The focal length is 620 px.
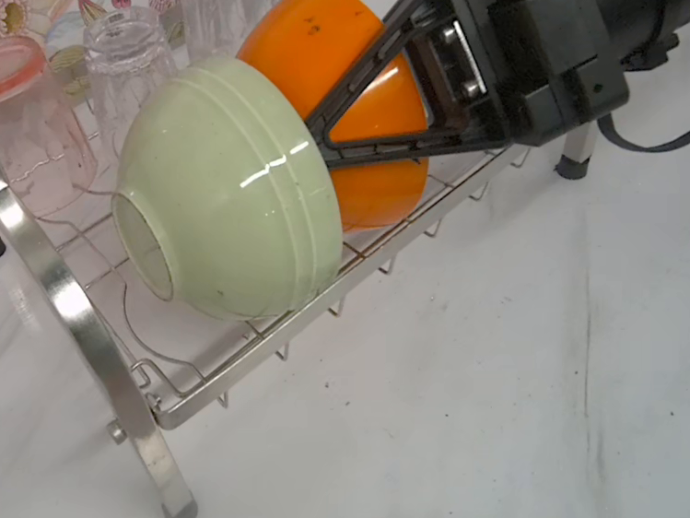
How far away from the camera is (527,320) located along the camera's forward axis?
1.201ft

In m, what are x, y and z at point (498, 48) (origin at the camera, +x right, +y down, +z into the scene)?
(0.051, -0.072, 0.251)

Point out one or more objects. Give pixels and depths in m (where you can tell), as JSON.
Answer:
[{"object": "orange bowl", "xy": [309, 28], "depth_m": 0.273}, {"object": "dish rack", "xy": [1, 202]}, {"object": "green bowl", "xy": [230, 192], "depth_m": 0.222}]

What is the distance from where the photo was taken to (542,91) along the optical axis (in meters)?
0.24

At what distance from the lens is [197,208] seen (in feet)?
0.73

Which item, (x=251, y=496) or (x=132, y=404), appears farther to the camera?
(x=251, y=496)

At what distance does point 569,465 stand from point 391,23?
198 mm

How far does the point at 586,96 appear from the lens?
23.9 cm

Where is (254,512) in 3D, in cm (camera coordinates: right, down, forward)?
(-4.4, 11.0, 28.9)

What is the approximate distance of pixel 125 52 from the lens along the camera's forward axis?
1.084ft

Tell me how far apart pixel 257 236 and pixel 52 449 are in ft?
0.57

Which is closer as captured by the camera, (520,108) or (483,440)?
(520,108)

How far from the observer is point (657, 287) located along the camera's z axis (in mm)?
383

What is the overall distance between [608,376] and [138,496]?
23.3 cm

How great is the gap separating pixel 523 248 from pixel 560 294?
34 millimetres

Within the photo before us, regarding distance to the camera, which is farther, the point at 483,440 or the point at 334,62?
the point at 483,440

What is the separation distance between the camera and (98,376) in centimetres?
20.0

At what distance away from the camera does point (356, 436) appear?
1.041ft
